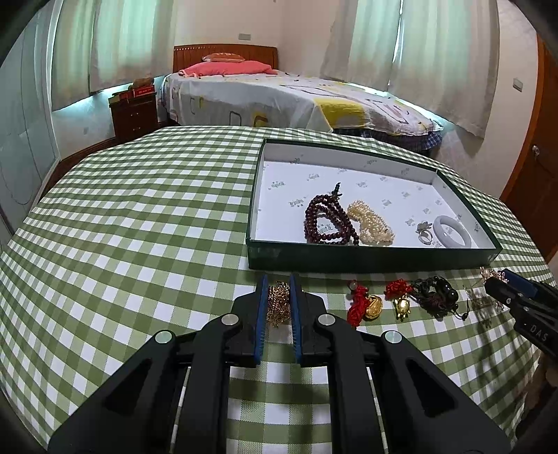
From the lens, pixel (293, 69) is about 2.13 metres away.
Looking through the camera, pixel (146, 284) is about 0.15 metres away.
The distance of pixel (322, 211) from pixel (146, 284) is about 0.19 metres.
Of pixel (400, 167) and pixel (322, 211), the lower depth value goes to pixel (322, 211).
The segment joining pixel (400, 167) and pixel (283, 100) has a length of 0.41 metres.
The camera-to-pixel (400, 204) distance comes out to 0.27 metres.
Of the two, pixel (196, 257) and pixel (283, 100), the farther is pixel (283, 100).
